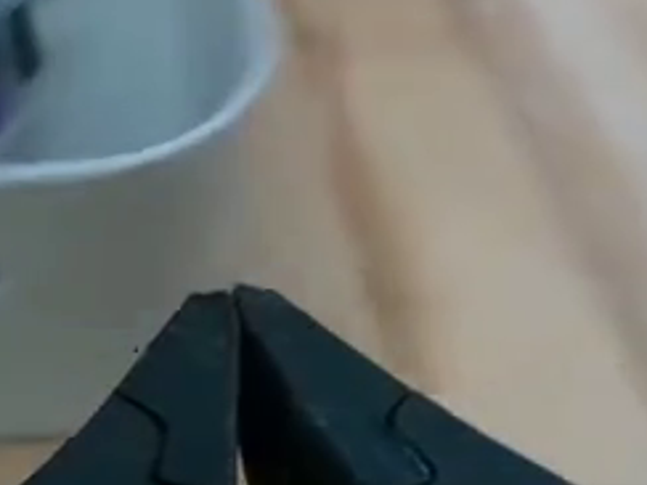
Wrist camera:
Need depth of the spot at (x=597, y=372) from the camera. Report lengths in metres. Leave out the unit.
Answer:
0.195
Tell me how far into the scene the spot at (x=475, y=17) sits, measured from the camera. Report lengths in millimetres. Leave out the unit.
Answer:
271
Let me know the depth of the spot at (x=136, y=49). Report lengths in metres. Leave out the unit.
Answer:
0.243
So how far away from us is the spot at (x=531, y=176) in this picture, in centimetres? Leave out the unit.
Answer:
23.0
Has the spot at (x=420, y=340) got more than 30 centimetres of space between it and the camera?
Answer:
nope
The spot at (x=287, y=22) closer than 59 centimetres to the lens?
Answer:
yep
